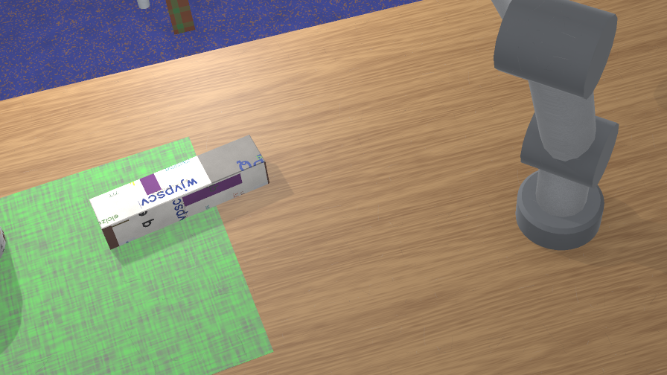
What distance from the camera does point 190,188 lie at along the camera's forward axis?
1.061 metres

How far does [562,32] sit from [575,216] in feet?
1.041

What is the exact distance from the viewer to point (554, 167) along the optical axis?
3.099ft

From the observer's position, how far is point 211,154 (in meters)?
1.088

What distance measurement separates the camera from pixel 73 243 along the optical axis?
42.33 inches

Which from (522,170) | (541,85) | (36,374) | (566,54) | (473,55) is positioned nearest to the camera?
(566,54)

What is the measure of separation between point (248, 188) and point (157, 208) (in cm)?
10.0

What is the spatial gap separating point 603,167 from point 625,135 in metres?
0.168

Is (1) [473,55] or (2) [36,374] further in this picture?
(1) [473,55]

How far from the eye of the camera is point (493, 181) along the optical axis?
3.563ft

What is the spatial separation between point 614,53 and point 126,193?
570 millimetres

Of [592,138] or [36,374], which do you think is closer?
[592,138]

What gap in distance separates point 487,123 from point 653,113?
180 millimetres

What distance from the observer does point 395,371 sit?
0.956 meters

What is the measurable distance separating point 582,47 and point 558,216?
314 millimetres

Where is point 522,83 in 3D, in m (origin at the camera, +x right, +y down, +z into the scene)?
(0.213, -0.117, 1.170)

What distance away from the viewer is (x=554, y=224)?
1.003 meters

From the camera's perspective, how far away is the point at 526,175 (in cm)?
108.7

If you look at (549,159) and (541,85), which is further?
(549,159)

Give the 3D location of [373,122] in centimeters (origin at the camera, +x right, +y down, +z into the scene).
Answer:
(4.4, -7.2, 115.0)

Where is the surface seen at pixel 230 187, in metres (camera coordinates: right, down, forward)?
(-0.107, 0.000, 1.081)

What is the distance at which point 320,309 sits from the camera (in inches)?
39.53

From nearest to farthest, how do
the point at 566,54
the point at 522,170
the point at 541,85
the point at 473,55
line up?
the point at 566,54
the point at 541,85
the point at 522,170
the point at 473,55
